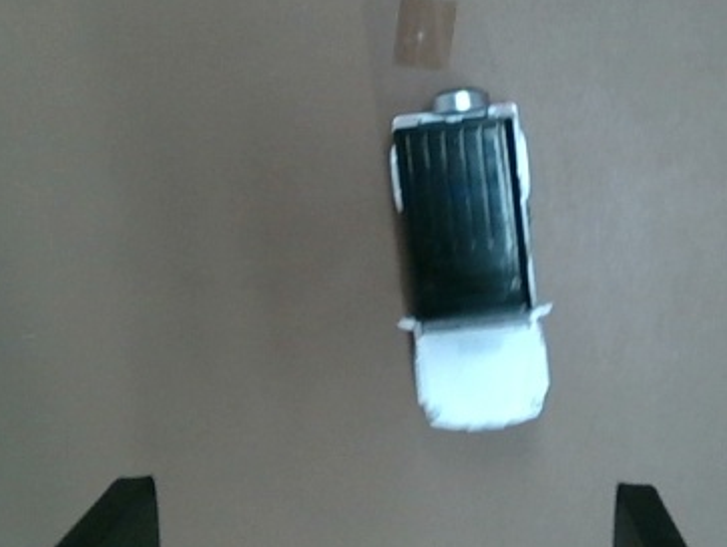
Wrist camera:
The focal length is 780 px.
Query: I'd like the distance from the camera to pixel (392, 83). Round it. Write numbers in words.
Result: thirteen inches
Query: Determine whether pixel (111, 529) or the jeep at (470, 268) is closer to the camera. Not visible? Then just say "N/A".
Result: pixel (111, 529)
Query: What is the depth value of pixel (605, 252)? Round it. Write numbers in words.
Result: twelve inches
